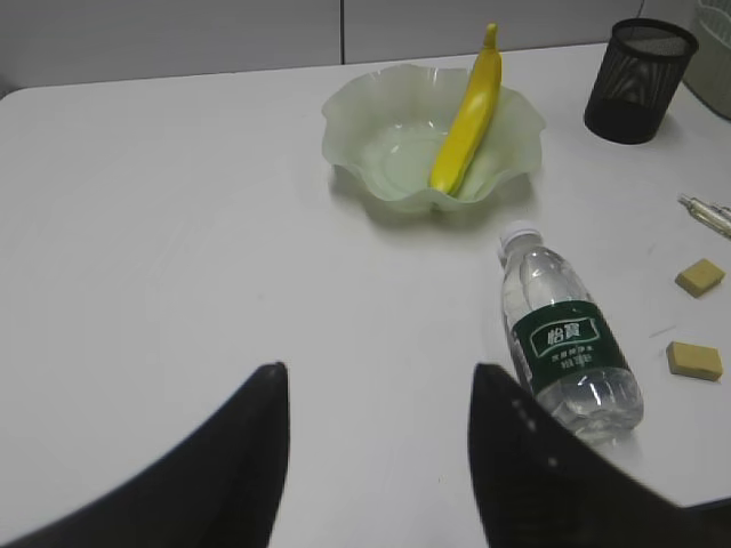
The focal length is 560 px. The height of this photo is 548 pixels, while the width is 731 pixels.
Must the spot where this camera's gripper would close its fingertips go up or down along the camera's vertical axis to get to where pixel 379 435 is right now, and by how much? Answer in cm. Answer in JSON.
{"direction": "down", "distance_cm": 8.5}

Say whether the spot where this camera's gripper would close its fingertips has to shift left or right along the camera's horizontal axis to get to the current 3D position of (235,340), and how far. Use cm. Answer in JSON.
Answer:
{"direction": "left", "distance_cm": 9.9}

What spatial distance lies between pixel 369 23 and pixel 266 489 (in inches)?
26.08

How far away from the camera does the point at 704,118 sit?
0.635 metres

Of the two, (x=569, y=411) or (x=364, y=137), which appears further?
(x=364, y=137)

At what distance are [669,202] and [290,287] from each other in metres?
0.365

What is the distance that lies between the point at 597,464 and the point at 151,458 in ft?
1.114

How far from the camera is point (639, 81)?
552mm

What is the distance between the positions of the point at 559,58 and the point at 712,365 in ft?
1.523

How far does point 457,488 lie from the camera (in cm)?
34.8

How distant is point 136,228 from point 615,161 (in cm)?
47.0

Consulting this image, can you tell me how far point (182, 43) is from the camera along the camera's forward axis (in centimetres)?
65.4

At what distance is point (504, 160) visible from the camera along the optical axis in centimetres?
54.6

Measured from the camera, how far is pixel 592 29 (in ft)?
2.450

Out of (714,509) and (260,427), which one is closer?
(260,427)

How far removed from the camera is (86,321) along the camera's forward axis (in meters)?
0.429

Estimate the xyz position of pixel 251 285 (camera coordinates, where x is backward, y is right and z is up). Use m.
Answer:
(-0.456, -0.092, -0.027)

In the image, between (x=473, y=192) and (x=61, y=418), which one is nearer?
(x=61, y=418)

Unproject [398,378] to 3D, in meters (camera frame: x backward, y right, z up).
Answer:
(-0.399, 0.023, -0.089)

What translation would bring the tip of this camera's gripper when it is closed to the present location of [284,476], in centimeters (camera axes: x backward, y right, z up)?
(0.5, -1.9, -1.0)

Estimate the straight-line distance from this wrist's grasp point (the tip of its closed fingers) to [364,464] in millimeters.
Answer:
257

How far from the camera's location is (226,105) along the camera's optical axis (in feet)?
2.090

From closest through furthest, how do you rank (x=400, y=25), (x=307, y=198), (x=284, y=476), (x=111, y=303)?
(x=284, y=476), (x=111, y=303), (x=307, y=198), (x=400, y=25)

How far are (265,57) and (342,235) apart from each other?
1.009 feet

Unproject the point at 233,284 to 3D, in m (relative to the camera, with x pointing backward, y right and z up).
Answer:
(-0.456, -0.107, -0.026)

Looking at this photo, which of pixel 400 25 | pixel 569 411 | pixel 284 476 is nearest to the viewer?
pixel 284 476

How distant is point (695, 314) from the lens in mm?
444
